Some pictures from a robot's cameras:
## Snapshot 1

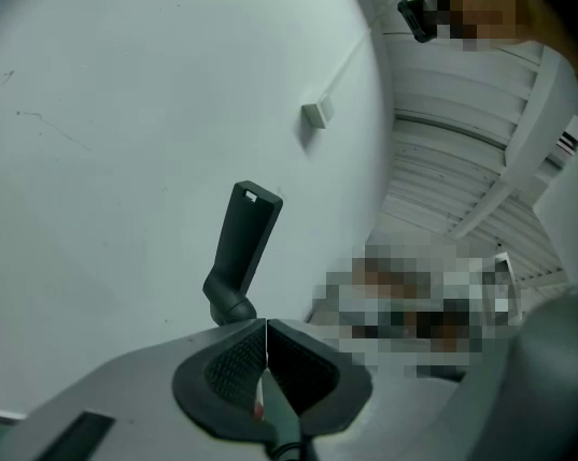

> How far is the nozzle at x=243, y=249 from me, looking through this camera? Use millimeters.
142 millimeters
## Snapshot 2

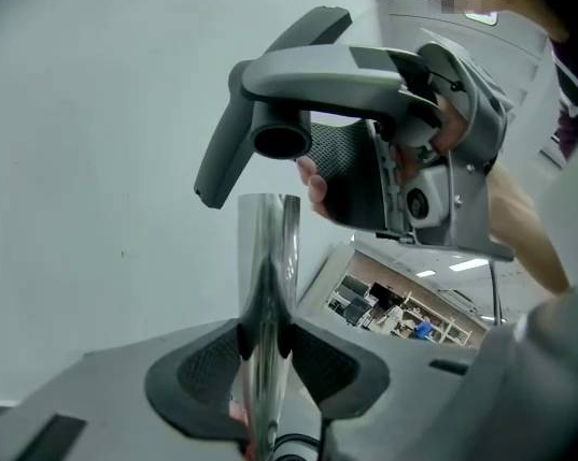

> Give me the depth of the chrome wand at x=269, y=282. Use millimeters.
64 millimeters
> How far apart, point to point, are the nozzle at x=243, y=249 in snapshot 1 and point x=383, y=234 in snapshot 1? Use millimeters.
4398 millimeters
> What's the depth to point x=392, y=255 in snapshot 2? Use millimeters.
5136 millimeters
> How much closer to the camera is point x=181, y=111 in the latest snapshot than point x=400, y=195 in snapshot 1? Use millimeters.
2286 millimeters
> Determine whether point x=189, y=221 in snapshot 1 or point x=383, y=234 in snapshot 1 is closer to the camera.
point x=189, y=221 in snapshot 1
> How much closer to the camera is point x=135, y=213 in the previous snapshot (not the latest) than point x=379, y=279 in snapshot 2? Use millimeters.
5273 millimeters
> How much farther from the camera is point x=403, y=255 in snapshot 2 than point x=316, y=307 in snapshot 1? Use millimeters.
3356 millimeters
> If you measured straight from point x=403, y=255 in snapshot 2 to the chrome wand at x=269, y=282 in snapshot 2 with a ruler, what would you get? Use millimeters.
5835 millimeters
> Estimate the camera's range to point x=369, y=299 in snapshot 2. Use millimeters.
3445 millimeters
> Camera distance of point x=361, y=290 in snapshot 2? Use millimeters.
3437 millimeters
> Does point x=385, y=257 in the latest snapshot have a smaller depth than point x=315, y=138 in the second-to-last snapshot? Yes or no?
no
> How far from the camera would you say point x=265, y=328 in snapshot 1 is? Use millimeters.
96 millimeters
